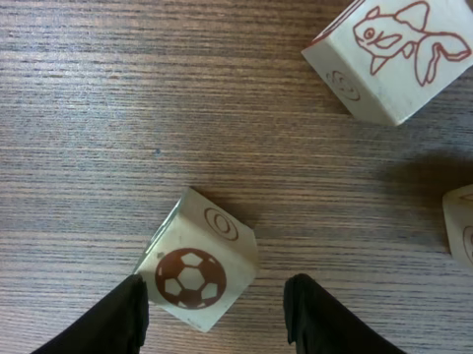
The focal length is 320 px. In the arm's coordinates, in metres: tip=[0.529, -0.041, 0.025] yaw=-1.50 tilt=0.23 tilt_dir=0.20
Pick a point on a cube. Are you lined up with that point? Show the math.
Cube: at (197, 265)
Going straight down, the gripper lands at: (219, 288)
Offset right in the picture ≈ -0.006 m
Offset up in the picture ≈ 0.007 m
Picture right, in the arm's axes = (cos(yaw), sin(yaw)) = (cos(-1.50), sin(-1.50)) = (0.071, -0.997)
Picture up, in the arm's axes = (-sin(yaw), cos(yaw)) = (0.997, 0.071)
Move = offset right × picture right + offset up × picture up = -0.006 × (0.071, -0.997) + 0.007 × (0.997, 0.071) = (0.007, 0.006) m
New position = tip + move = (0.529, -0.041) + (0.007, 0.006) = (0.536, -0.035) m
Length of the move = √(0.007² + 0.006²) = 0.009 m
Lined up (within 0.02 m)? 0.009 < 0.02, so yes
